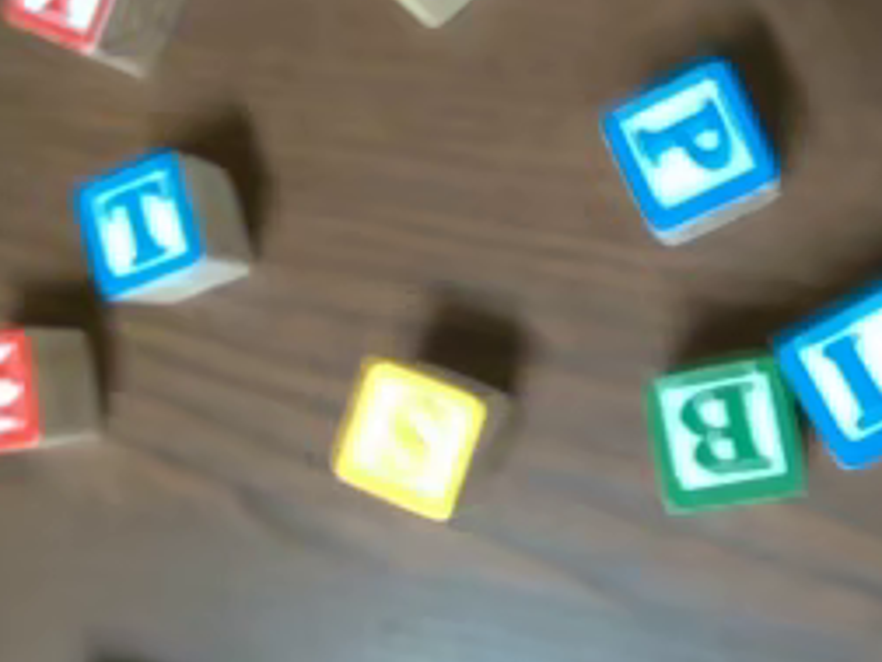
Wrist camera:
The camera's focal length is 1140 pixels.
Can I get the width of the yellow cube seen at (407, 450) (centimetres)? Digits only. -> 3.1
